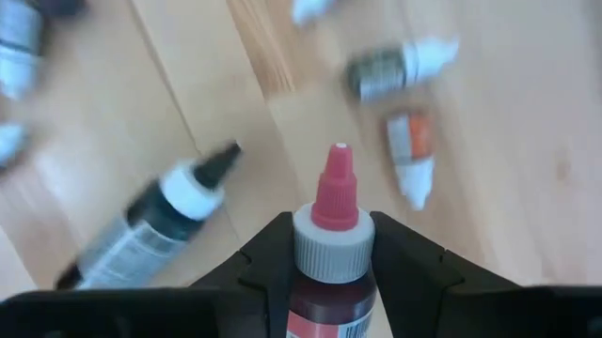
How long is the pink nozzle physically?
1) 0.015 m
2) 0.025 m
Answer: 2) 0.025 m
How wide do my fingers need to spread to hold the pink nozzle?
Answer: 0.011 m
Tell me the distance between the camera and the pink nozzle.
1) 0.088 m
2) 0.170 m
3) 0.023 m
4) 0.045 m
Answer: 1) 0.088 m
